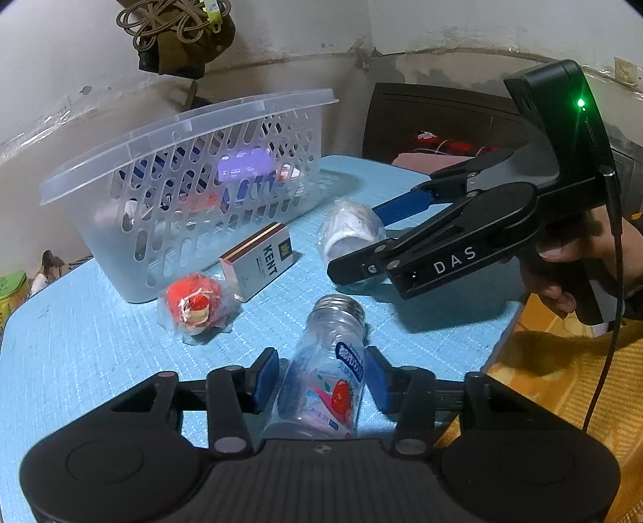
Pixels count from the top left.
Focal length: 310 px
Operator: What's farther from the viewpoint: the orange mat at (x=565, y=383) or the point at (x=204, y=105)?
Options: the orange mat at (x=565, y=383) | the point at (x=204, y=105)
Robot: the point at (x=204, y=105)
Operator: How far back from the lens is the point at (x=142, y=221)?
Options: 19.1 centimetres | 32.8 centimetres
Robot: 19.1 centimetres
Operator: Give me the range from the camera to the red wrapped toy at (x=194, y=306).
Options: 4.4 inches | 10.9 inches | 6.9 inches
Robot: 6.9 inches
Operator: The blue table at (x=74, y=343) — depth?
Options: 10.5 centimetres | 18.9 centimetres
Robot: 18.9 centimetres
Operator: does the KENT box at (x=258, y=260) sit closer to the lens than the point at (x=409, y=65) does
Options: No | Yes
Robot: Yes
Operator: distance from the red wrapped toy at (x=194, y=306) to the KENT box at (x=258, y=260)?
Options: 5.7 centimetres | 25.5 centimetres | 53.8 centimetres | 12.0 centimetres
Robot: 5.7 centimetres
